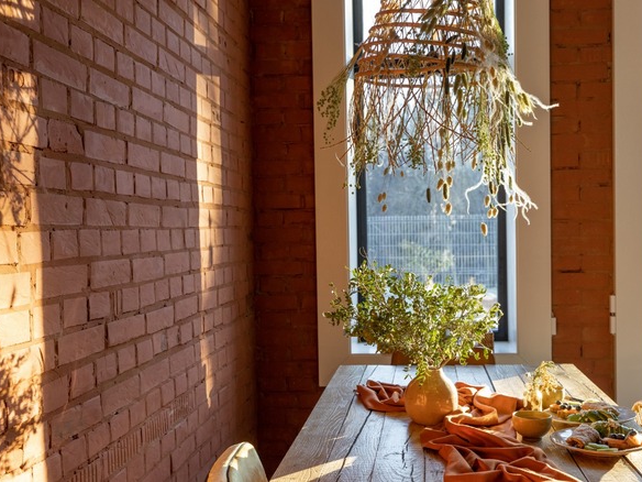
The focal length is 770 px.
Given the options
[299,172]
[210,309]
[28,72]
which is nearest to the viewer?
[28,72]

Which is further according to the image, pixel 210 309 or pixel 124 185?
pixel 210 309

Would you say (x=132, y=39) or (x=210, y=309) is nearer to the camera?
(x=132, y=39)

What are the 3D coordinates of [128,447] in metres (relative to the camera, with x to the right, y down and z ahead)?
(-0.57, 0.60, 2.29)

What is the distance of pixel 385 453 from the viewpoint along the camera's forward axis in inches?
80.1

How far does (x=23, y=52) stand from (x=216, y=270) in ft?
5.13

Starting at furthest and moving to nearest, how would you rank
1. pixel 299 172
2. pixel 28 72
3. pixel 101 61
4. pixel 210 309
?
pixel 299 172 → pixel 210 309 → pixel 101 61 → pixel 28 72

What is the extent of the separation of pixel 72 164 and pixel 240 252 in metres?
1.64

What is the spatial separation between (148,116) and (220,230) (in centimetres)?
86

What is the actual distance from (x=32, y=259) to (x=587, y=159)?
8.86ft

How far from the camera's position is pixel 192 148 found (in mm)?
2916

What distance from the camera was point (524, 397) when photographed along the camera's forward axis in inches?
94.1

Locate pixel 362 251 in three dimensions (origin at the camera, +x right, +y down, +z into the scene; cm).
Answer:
(21, 5, 388)

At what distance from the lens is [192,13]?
294 centimetres

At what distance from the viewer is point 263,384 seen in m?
3.87

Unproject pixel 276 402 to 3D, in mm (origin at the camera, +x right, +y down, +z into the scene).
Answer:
(-221, 801, 3858)

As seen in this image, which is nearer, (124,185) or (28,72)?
(28,72)

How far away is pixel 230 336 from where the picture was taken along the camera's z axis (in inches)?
134

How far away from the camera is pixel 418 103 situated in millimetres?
2336

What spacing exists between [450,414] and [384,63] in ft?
3.46

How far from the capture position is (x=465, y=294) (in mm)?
2271

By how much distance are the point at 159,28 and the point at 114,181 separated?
2.17 feet

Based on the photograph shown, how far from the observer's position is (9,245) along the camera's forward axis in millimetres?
1681
